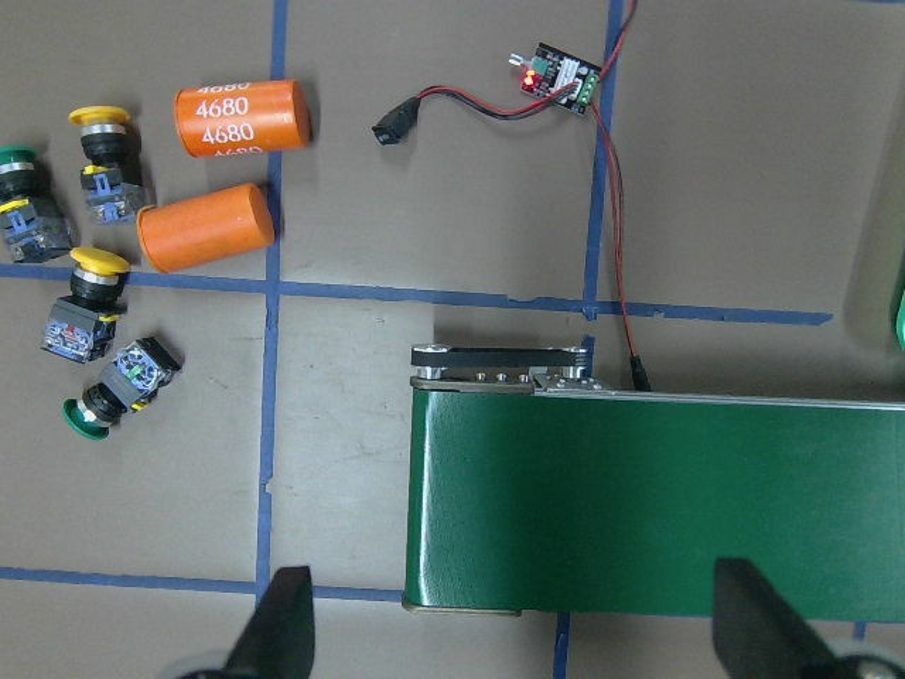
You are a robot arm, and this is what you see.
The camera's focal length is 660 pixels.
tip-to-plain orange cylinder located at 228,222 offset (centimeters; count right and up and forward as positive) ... -17, 11, 30
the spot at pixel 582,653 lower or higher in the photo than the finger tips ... lower
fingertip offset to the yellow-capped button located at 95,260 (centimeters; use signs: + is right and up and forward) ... -27, 8, 31
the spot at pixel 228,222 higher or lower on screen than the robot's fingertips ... higher
